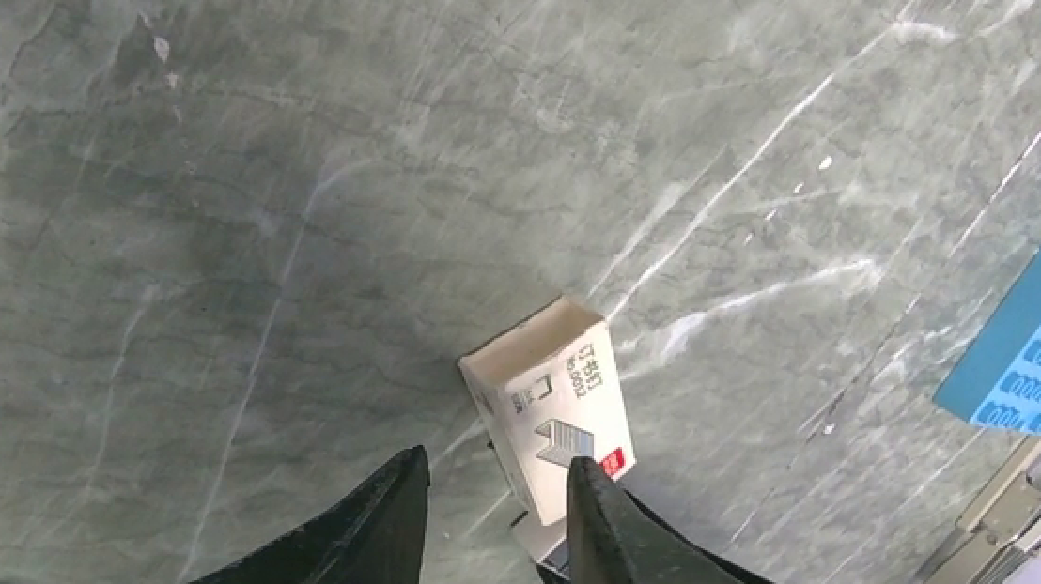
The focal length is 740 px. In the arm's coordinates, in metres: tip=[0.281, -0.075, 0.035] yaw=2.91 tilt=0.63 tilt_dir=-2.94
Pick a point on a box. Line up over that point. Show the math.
Box: pixel (542, 384)
Going straight down, the gripper lands at: (434, 397)
Offset right in the picture: about 0.018 m
Offset up in the picture: about 0.006 m
Picture right, in the arm's axes = (cos(yaw), sin(yaw)) = (cos(2.91), sin(2.91)) = (-0.973, 0.230)
Picture up, in the arm's axes = (-sin(yaw), cos(yaw)) = (-0.230, -0.973)
Move = offset right * picture right + offset up * picture up = 0.018 * (-0.973, 0.230) + 0.006 * (-0.230, -0.973) = (-0.019, -0.002) m
Target = tip + move = (0.281, -0.075) + (-0.019, -0.002) = (0.262, -0.077) m
Length of the move = sqrt((-0.019)^2 + (-0.002)^2) = 0.019 m
Lined up already (within 0.02 m)? 0.019 < 0.02, so yes
